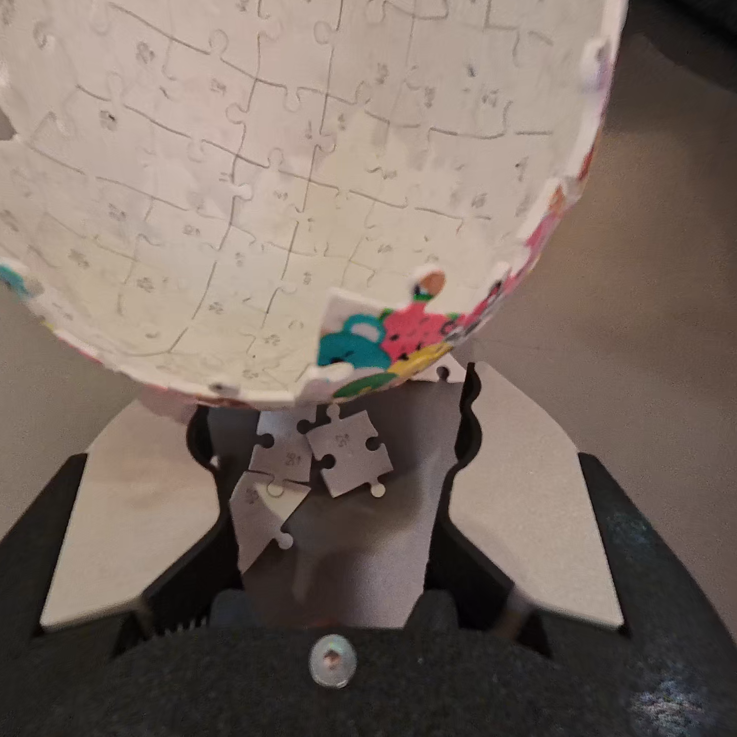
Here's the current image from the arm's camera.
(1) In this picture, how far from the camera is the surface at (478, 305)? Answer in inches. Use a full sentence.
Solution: The surface at (478, 305) is at a depth of 2.6 inches.
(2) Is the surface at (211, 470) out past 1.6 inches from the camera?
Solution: Yes
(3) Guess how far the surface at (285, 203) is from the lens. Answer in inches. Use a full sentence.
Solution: Looking through the camera, the surface at (285, 203) is about 5.3 inches away.
